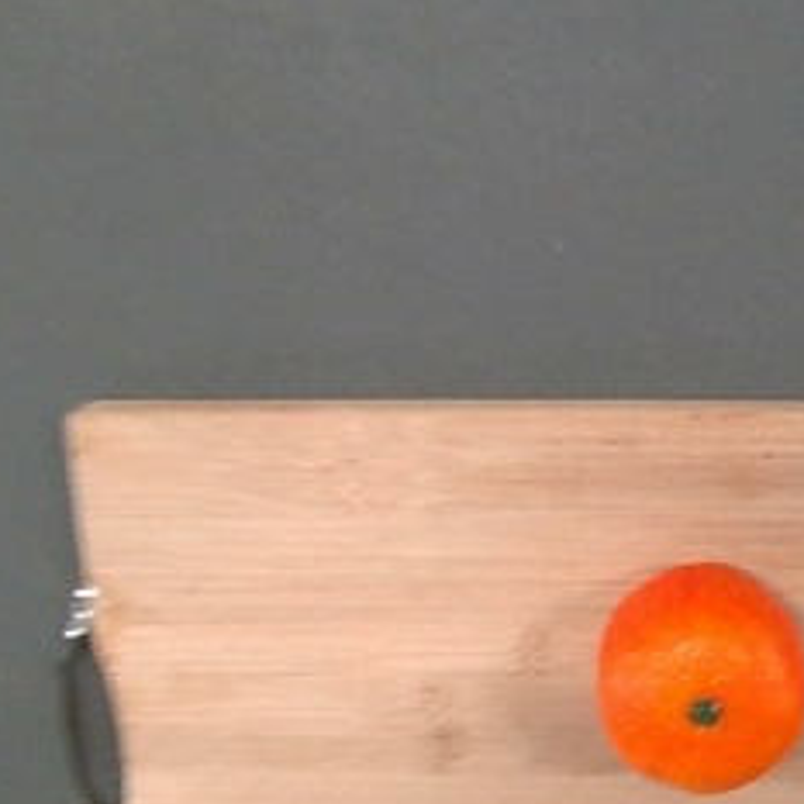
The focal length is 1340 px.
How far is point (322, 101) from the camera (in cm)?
41.0
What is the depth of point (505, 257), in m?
0.424
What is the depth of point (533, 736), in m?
0.465
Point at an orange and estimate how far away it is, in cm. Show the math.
Position in the image: (702, 678)
Endpoints: (702, 564), (702, 791)
Size in pixels = 791 - 564 = 227 px
Actual size ≈ 7.1 cm
Depth = focal length · actual size / size in pixels = 1340 · 7.1 / 227 = 41.9 cm
